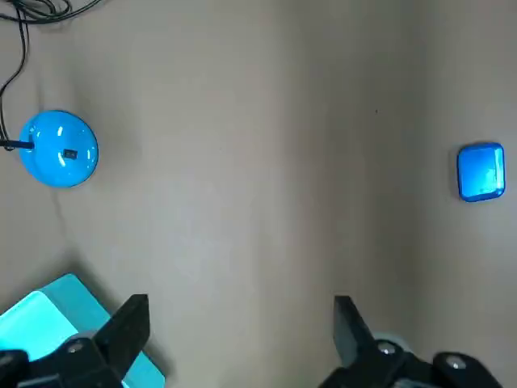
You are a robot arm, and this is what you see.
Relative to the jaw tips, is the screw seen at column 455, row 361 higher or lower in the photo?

In the photo, the screw seen at column 455, row 361 appears lower than the jaw tips.

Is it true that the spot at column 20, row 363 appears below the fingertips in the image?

Yes.

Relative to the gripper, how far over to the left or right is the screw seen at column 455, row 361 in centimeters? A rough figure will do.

Should be 6 cm right.

